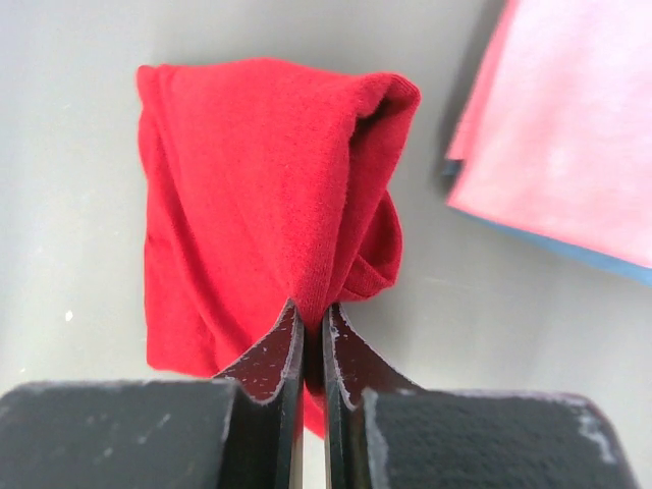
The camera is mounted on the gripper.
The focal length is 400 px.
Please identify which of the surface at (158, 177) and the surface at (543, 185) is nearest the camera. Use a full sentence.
The nearer to the camera, of the surface at (158, 177) and the surface at (543, 185), is the surface at (543, 185).
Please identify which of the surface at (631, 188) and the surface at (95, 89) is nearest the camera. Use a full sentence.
The nearer to the camera, of the surface at (631, 188) and the surface at (95, 89), is the surface at (631, 188).
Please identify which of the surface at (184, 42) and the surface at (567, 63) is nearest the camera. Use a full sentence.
The nearer to the camera, of the surface at (184, 42) and the surface at (567, 63), is the surface at (567, 63).
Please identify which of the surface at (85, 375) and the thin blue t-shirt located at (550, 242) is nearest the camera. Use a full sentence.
The nearer to the camera, of the surface at (85, 375) and the thin blue t-shirt located at (550, 242), is the thin blue t-shirt located at (550, 242).
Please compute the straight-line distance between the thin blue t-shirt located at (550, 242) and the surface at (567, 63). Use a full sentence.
Measured point to point, the thin blue t-shirt located at (550, 242) and the surface at (567, 63) are 10.0 cm apart.
